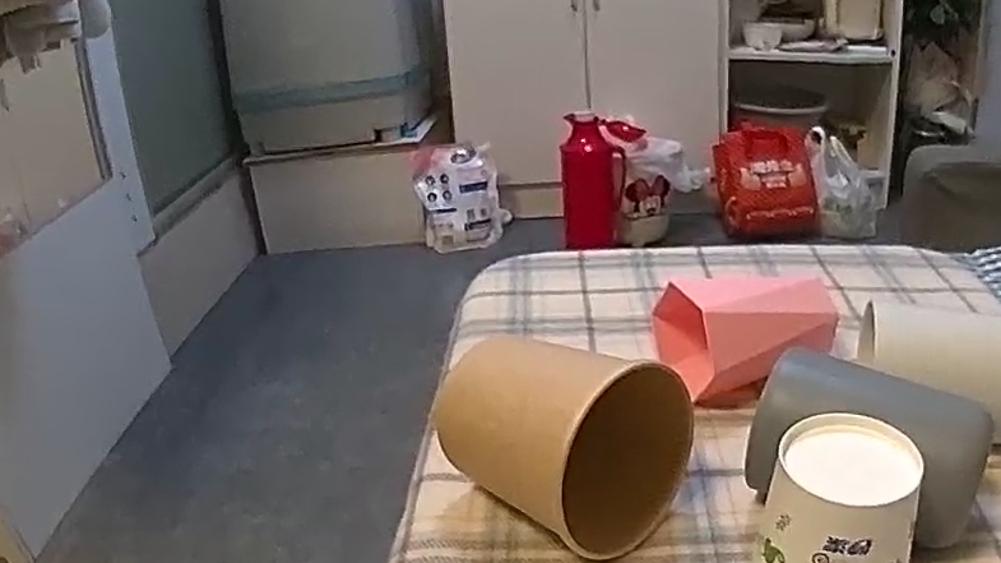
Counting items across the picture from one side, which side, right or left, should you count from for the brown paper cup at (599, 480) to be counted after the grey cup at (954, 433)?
Right.
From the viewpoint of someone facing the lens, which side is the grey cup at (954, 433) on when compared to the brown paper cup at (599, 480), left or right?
Left.
